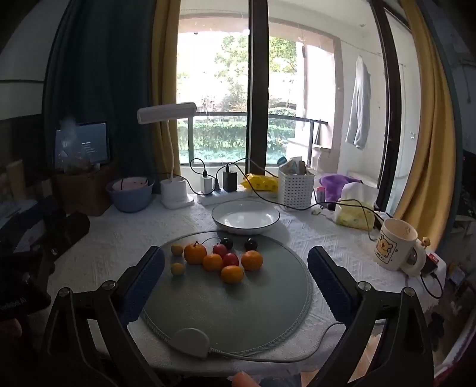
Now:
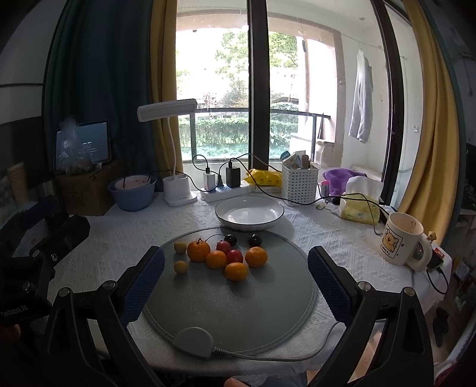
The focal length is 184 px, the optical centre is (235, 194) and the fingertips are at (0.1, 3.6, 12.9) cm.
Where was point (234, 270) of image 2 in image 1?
[230, 273]
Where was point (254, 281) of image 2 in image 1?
[250, 284]
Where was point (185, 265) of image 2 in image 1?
[181, 267]
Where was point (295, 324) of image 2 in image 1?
[290, 326]
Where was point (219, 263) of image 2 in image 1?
[215, 266]
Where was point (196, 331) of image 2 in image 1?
[192, 332]
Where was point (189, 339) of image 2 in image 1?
[185, 340]
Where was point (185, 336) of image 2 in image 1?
[181, 336]
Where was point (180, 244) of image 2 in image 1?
[177, 246]
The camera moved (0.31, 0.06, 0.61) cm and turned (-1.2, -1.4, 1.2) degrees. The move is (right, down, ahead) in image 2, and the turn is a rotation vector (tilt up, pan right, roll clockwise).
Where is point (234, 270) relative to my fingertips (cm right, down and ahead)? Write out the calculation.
Match in image 1: (230, 273)
Lens distortion: small
Without the rotation = (230, 273) rotated by (1.2, 1.4, -1.2) degrees = (236, 268)
Shift in x = 236 − 234 = 2 px, too small to triangulate
Depth by eye ≈ 27.4 cm
Right of the camera ≈ -0.1 cm
Down from the camera ≈ 12.0 cm
From the fingertips = (right, down, depth) − fingertips = (-0.1, 12.0, 27.4) − (0.1, 3.6, 12.9) = (-0.2, 8.4, 14.5) cm
Would the fingertips close on that exact spot? no
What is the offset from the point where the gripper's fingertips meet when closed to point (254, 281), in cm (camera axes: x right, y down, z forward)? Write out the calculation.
Match in image 1: (250, 284)
Lens distortion: small
Without the rotation = (250, 284) rotated by (1.2, 1.4, -1.2) degrees = (256, 279)
Shift in x = 256 − 254 = 2 px, too small to triangulate
Depth by eye ≈ 28.1 cm
Right of the camera ≈ 3.3 cm
Down from the camera ≈ 14.4 cm
From the fingertips = (right, down, depth) − fingertips = (3.3, 14.4, 28.1) − (0.1, 3.6, 12.9) = (3.2, 10.8, 15.2) cm
Would the fingertips close on that exact spot? no
